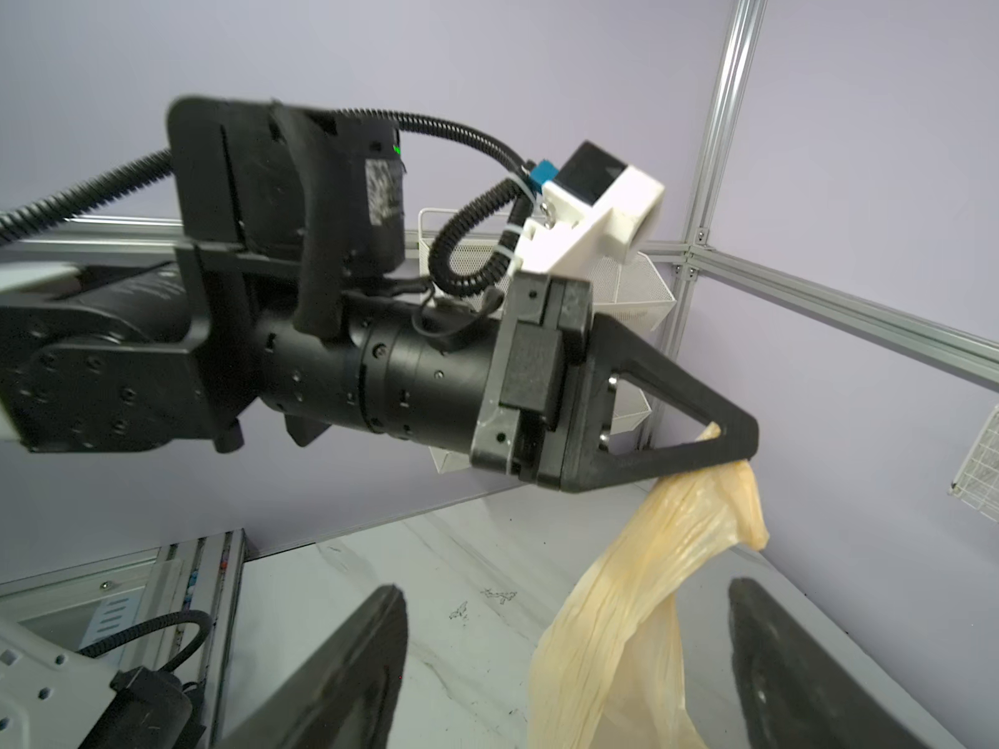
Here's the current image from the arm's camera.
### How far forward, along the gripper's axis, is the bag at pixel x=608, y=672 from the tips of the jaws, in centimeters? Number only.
4

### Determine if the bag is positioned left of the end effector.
no

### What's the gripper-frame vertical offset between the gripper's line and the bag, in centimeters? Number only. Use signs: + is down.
+10

